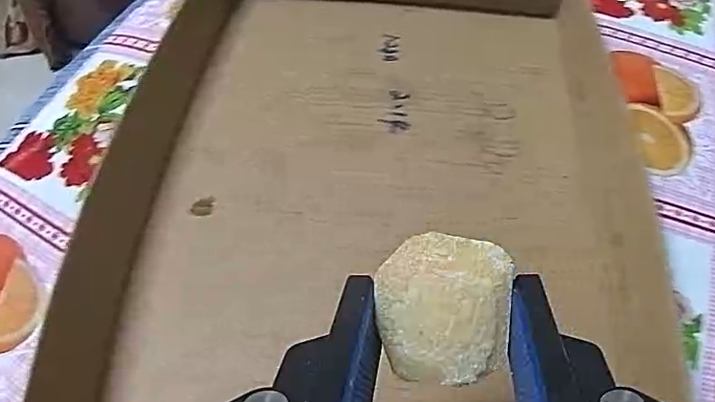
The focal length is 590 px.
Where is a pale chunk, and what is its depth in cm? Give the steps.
Position in the image: (447, 288)
Opposite edges: (434, 381), (448, 234)
Apparent size = sqrt((448 - 434)^2 + (381 - 234)^2) = 148 px
Physical size ≈ 3.0 cm
Depth = focal length * physical size / apparent size = 590 * 3.0 / 148 = 12.0 cm
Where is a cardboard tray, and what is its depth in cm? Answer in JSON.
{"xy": [329, 103], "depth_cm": 28.0}
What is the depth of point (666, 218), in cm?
25.5
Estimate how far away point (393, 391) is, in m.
0.190
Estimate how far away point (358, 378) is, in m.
0.091
